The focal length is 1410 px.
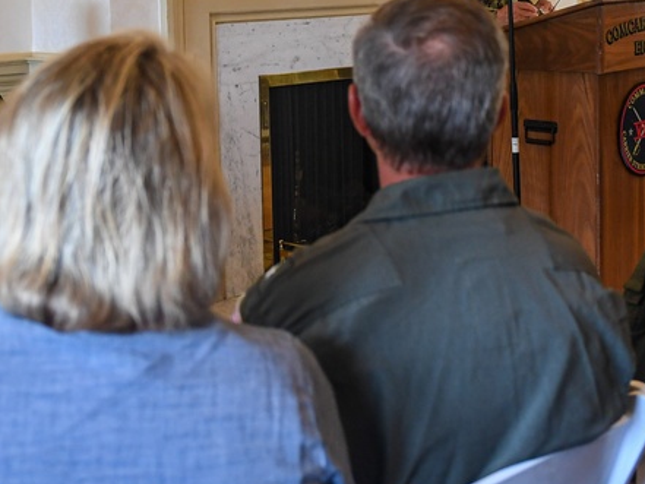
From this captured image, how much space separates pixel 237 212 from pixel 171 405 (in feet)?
13.7

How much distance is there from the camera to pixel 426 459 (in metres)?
1.56

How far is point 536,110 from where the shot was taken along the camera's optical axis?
14.8 ft

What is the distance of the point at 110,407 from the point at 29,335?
9 cm

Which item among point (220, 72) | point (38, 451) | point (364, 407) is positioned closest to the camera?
point (38, 451)

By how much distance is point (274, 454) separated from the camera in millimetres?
1238

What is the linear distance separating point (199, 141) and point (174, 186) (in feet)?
0.19

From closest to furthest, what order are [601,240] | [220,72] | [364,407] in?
[364,407] < [601,240] < [220,72]

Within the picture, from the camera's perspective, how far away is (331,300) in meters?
1.56

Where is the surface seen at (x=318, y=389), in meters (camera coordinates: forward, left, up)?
(1.32, 0.00, -0.14)

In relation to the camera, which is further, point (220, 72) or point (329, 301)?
point (220, 72)

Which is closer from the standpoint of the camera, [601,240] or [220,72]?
[601,240]

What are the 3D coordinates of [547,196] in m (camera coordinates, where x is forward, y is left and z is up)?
(4.52, -0.71, 0.14)

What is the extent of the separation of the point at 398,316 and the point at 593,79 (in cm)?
284

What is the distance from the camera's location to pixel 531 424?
1.56m

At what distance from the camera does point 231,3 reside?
207 inches

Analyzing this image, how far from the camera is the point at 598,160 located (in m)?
4.29

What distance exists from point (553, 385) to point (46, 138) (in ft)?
2.13

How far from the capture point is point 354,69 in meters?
1.73

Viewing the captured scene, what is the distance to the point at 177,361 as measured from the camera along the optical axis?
1223mm

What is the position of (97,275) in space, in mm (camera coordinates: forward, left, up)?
(1209, 194, -29)

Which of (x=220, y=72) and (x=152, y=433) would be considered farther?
(x=220, y=72)

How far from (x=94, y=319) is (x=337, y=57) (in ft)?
15.1
